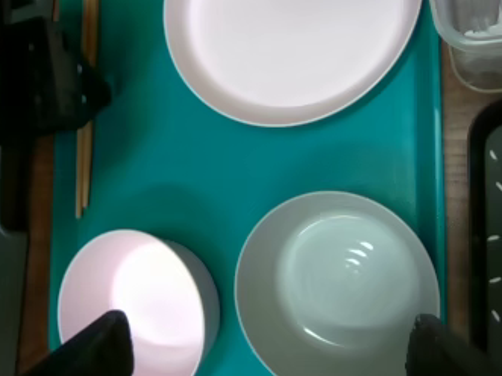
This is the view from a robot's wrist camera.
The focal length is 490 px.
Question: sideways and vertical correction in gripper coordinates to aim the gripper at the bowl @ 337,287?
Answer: 1.8 in to the right, 5.4 in down

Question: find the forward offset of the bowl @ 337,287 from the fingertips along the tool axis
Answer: 7.3 in

